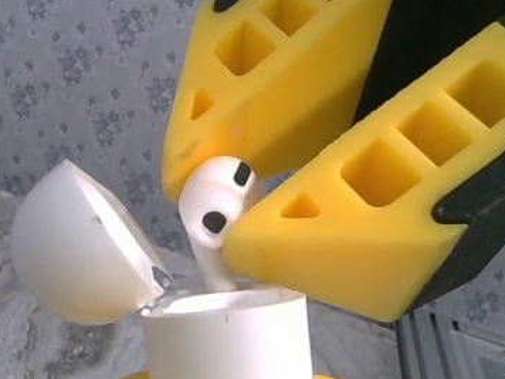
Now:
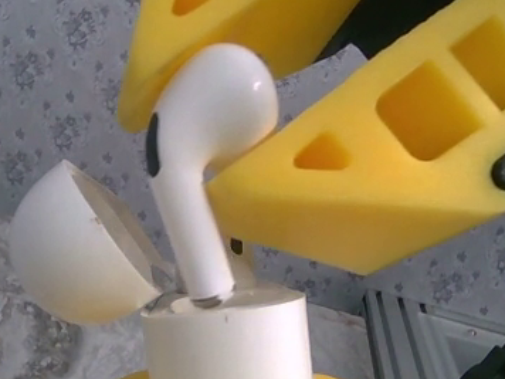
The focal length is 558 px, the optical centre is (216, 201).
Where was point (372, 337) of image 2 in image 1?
[402, 351]
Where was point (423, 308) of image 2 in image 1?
[456, 326]
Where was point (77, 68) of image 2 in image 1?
[123, 66]
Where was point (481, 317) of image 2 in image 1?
out of view
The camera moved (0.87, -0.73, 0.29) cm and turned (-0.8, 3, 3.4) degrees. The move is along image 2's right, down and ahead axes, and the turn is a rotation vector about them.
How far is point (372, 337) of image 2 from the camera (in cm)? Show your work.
Match in image 1: (402, 351)
Lens distortion: small
With the camera's turn undone = (402, 351) rotated by (0.8, -3, -3.4) degrees = (378, 330)
Disparity in y = 330 - 337 = -7 px, too small to triangulate
Depth by eye: about 62.9 cm
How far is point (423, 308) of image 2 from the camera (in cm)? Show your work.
Match in image 1: (456, 326)
Lens distortion: small
With the camera's turn undone = (456, 326) rotated by (0.8, -3, -3.4) degrees = (428, 302)
Disparity in y = 302 - 308 = -6 px, too small to triangulate
Depth by eye: about 71.2 cm
